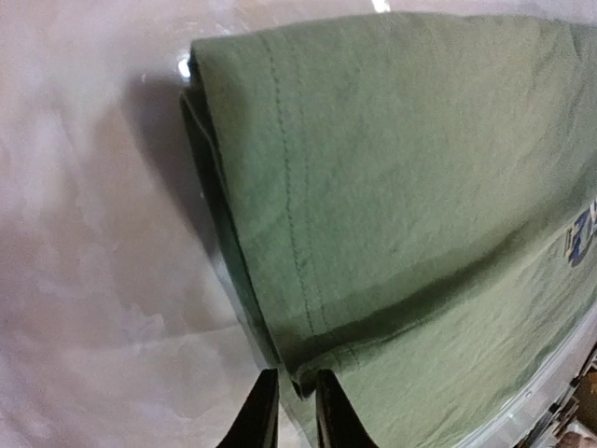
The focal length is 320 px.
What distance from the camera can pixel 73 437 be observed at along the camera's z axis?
0.100 meters

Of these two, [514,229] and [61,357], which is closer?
[61,357]

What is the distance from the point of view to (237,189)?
9.1 centimetres

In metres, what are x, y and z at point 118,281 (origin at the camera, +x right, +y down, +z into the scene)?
(-0.057, 0.020, 0.089)

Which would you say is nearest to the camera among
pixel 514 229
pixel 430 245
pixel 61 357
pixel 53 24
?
pixel 53 24

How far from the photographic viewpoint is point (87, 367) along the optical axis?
0.306ft

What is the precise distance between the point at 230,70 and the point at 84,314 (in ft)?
0.297

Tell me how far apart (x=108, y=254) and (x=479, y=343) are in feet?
0.733

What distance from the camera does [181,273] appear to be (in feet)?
0.317

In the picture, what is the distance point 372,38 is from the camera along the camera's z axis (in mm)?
89

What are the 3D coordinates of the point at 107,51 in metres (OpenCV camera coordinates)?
(-0.052, -0.046, 0.068)

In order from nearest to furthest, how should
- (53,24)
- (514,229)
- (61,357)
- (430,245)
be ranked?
(53,24) → (61,357) → (430,245) → (514,229)

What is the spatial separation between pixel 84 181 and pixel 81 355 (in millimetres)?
65

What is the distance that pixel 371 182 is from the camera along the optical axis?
0.356ft

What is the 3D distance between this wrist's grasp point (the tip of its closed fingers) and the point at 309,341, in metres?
0.032

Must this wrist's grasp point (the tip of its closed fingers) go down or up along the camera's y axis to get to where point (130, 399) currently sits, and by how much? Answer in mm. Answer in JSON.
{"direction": "down", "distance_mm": 22}

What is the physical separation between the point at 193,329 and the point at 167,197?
0.049 meters

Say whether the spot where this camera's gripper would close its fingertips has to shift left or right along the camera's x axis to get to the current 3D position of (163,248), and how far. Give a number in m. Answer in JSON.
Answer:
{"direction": "left", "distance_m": 0.041}

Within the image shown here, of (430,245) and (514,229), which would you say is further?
(514,229)

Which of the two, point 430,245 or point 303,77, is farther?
point 430,245

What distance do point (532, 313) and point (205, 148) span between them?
0.276 metres

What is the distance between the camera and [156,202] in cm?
8.7

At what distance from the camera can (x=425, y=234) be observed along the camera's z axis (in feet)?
0.414

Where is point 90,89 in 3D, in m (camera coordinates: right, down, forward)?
(-0.057, -0.036, 0.070)

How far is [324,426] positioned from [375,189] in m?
0.078

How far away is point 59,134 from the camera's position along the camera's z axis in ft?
0.230

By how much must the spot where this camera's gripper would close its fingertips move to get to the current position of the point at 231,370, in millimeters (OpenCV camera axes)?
(-26, 8, 23)
